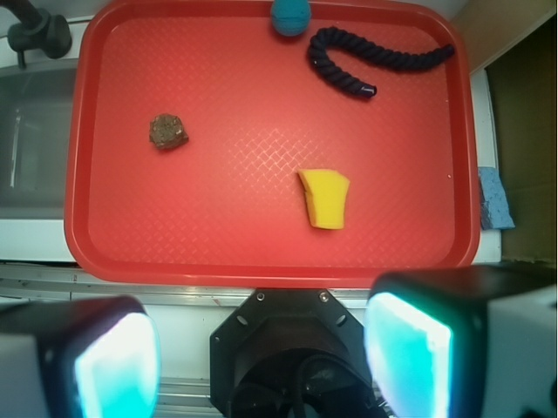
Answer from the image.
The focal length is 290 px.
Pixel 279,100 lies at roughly 29.4 cm from the camera.
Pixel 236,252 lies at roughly 28.7 cm from the camera.
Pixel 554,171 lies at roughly 25.1 cm from the camera.
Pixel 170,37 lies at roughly 29.8 cm from the camera.
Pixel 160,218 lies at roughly 28.8 cm from the camera.
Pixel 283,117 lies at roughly 29.4 cm from the camera.
